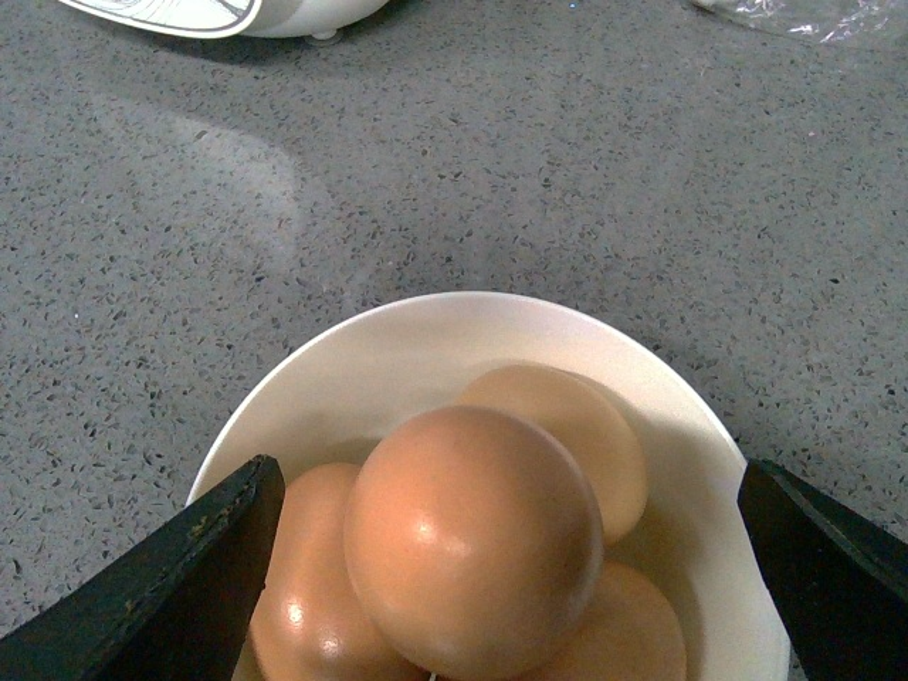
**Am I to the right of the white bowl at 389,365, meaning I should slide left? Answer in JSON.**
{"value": true}

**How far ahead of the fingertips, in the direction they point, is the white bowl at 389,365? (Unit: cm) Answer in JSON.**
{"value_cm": 4.3}

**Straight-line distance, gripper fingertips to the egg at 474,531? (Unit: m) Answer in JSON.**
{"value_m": 0.022}

